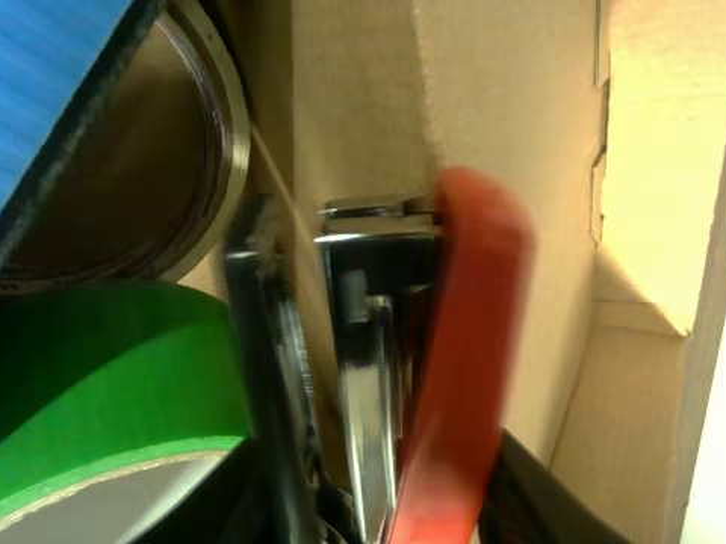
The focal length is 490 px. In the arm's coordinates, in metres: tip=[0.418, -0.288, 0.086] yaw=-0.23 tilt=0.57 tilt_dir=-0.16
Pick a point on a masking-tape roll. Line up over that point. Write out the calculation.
Masking-tape roll: at (88, 392)
Going straight down, the gripper lands at: (242, 285)
Gap right in the image: about -0.046 m
Gap up in the image: about 0.010 m (measured parallel to the ground, though from here the point appears below the landing spot)
Image right, in the arm's axes = (cos(yaw), sin(yaw)) = (cos(-0.23), sin(-0.23)) = (0.974, -0.228)
Image up, in the arm's axes = (-sin(yaw), cos(yaw)) = (0.228, 0.974)
Move = gap right * image right + gap up * image up = -0.046 * (0.974, -0.228) + 0.010 * (0.228, 0.974) = (-0.043, 0.020) m
Goal = tip + move = (0.418, -0.288) + (-0.043, 0.020) = (0.375, -0.268) m
Length of the move = sqrt((-0.043)^2 + 0.020^2) = 0.047 m
Lined up before the move (within 0.02 m)? 0.047 >= 0.02, so no
